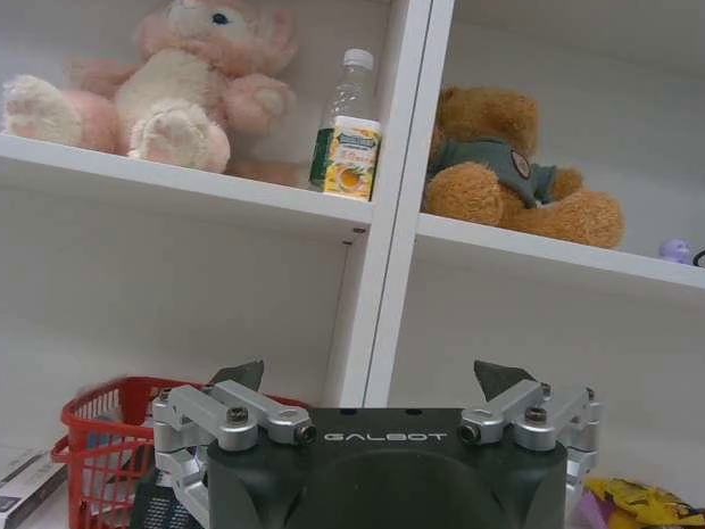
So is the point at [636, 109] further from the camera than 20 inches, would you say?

yes

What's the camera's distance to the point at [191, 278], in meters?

0.584

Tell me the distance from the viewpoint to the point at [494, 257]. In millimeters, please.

443

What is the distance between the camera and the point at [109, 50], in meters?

0.585

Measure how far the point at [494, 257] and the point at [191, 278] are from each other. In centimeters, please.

37.9

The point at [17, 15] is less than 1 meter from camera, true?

yes

